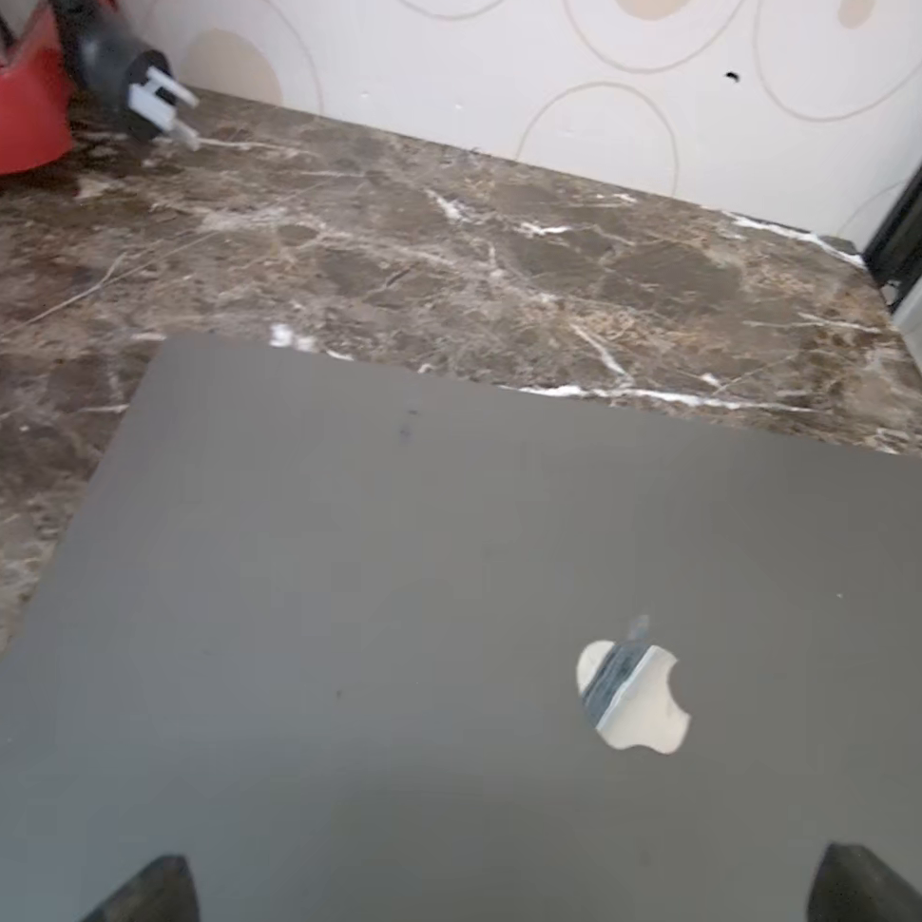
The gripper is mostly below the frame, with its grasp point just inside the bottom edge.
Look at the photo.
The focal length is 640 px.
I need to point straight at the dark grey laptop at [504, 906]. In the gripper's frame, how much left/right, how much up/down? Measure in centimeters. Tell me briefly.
The gripper should go 0.2 cm left and 4.5 cm down.

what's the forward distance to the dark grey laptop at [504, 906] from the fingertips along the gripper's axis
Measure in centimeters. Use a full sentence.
For the fingertips to be even with the dark grey laptop at [504, 906], the arm must advance 2.7 cm.

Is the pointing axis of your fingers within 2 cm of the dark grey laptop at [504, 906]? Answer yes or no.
No

